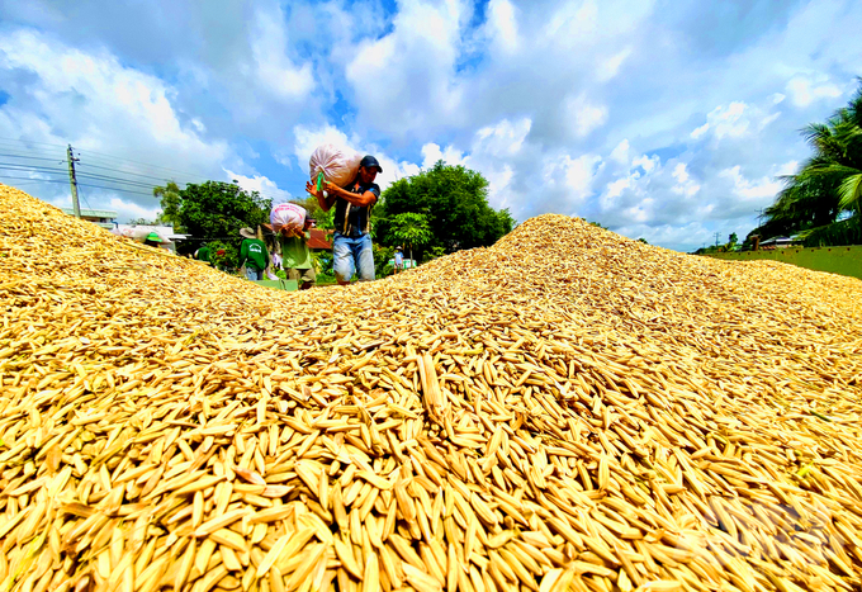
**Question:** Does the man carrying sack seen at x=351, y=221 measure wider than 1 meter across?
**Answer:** No.

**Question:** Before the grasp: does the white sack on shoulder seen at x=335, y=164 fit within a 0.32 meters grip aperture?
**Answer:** No.

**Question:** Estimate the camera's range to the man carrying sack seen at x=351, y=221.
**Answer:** About 414.1 centimeters.

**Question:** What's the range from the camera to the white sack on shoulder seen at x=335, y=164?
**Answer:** It's 387.7 centimeters away.

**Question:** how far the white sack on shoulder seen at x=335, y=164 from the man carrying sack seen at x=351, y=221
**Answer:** The distance is about 59.8 centimeters.

